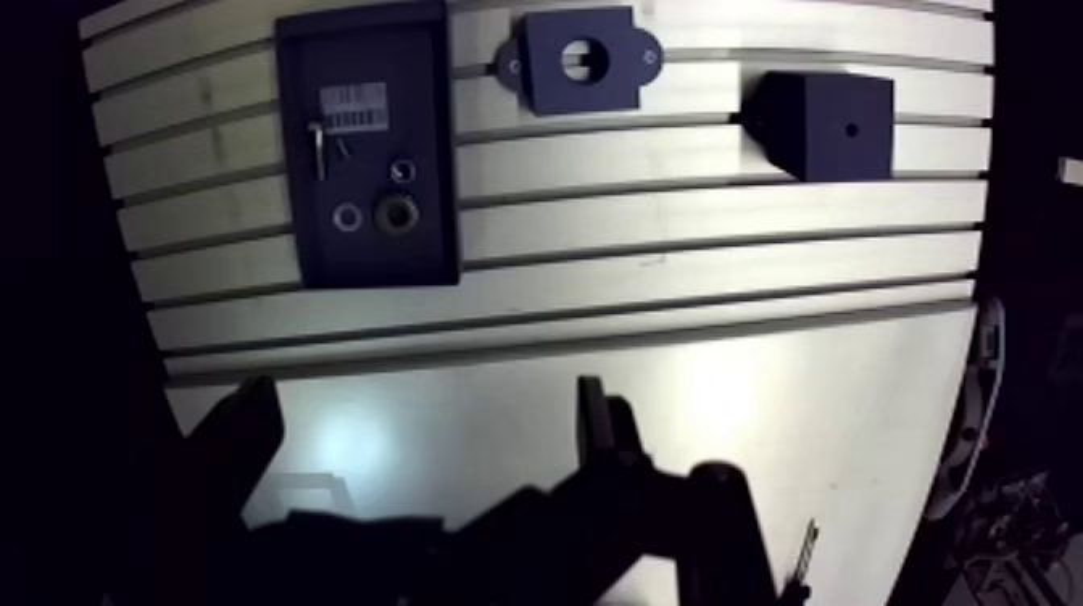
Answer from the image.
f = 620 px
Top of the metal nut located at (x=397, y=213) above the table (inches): 0.6
